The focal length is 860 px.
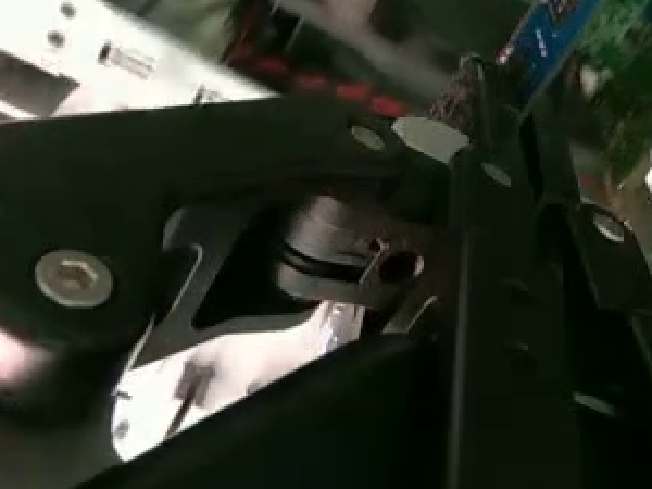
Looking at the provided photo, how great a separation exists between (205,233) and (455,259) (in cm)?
2.8

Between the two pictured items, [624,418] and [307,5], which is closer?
[624,418]

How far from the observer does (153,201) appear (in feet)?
0.294

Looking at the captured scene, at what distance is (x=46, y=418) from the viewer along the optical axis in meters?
0.077

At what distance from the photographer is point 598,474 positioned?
0.086m

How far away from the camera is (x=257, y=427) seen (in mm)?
75

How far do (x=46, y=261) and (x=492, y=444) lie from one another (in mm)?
41

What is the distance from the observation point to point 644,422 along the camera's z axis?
8.9cm

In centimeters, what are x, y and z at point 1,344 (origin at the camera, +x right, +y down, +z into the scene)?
(-2.5, 0.8, 7.3)

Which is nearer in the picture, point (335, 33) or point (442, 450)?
point (442, 450)

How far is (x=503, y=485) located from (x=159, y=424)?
1.408 feet

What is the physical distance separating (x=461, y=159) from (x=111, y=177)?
5.2 cm

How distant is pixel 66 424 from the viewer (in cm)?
7.8

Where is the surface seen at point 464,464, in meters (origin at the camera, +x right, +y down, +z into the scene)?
(0.011, 0.018, 0.070)

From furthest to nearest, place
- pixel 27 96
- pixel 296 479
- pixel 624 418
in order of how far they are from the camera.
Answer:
pixel 27 96, pixel 624 418, pixel 296 479

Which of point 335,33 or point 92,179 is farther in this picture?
point 335,33

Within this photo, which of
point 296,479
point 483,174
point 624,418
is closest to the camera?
point 296,479

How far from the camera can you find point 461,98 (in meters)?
0.150

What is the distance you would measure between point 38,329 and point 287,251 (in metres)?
0.046

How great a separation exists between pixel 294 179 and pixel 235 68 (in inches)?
3.97

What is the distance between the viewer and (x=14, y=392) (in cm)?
7.5

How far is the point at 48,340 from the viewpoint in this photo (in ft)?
0.238

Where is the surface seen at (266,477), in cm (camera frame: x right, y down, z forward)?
(-0.5, 1.8, 7.1)
